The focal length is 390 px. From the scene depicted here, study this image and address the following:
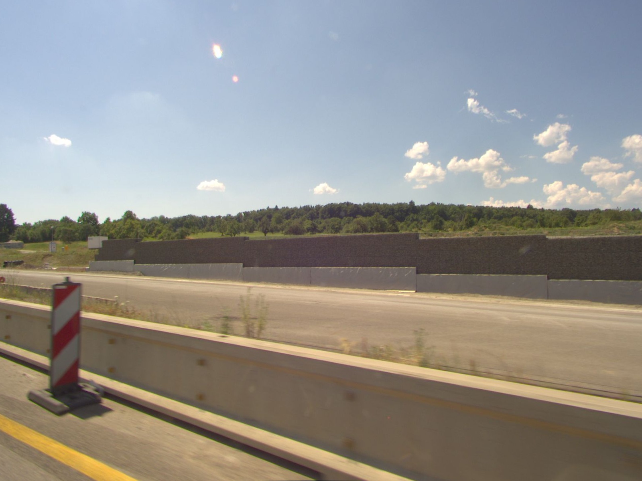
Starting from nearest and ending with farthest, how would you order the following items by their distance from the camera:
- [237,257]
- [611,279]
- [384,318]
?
[384,318] → [611,279] → [237,257]

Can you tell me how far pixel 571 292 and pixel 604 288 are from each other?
1.98 meters

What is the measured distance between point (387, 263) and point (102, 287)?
80.2 feet

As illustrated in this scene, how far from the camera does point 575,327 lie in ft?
57.6

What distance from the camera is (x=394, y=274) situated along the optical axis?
36.1 metres

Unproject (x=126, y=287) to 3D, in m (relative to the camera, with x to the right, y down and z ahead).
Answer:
(-16.40, 3.79, 32.73)

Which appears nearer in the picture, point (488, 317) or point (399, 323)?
point (399, 323)

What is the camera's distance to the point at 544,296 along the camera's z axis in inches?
1192

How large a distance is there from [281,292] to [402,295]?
9.49m

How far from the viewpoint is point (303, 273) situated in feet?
134

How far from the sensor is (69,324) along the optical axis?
13.3 ft

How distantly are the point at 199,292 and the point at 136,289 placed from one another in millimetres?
5524

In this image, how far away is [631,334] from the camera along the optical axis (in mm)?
16212

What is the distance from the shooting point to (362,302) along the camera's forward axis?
25199mm

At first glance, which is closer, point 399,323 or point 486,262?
point 399,323

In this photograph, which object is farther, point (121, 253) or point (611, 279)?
point (121, 253)

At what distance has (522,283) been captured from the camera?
31061 mm

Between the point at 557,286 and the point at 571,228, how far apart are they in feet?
185

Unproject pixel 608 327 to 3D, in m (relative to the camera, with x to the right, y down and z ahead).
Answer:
(12.69, 3.71, 17.78)

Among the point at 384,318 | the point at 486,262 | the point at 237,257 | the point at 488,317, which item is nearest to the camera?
the point at 384,318

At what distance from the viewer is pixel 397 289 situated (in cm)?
3596

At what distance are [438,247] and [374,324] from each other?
19500 mm

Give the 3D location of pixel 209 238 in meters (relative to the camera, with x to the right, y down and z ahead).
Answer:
(-13.79, -0.25, 48.14)
